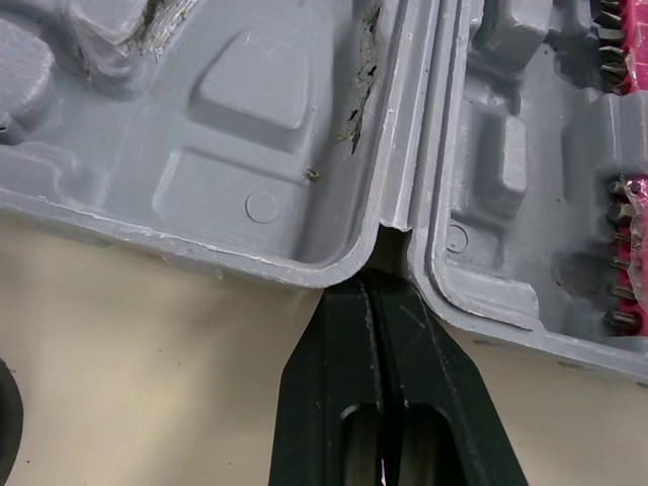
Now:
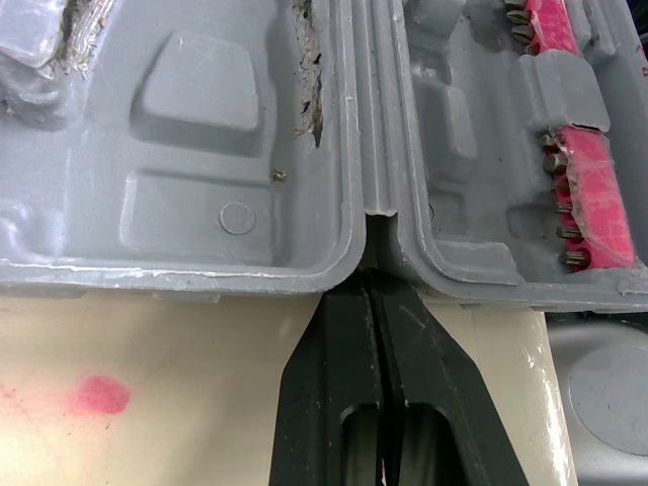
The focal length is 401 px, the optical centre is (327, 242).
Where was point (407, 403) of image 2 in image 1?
on the gripper
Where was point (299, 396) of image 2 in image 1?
on the gripper
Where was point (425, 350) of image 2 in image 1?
on the gripper
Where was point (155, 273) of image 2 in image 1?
moved
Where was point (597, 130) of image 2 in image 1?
out of view
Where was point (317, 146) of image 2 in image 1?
moved
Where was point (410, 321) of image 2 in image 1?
on the gripper
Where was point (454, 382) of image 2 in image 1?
on the gripper
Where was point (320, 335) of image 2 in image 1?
on the gripper
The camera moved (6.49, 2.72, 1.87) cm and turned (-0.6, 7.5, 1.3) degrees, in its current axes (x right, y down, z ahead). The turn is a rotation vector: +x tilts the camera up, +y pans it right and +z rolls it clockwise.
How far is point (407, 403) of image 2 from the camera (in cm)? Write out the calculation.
Match in image 1: it moves with the camera, so can't triangulate
Depth by eye ≈ 5.7 cm
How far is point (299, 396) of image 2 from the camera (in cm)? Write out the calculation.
Match in image 1: it moves with the camera, so can't triangulate
Depth by eye ≈ 6.1 cm
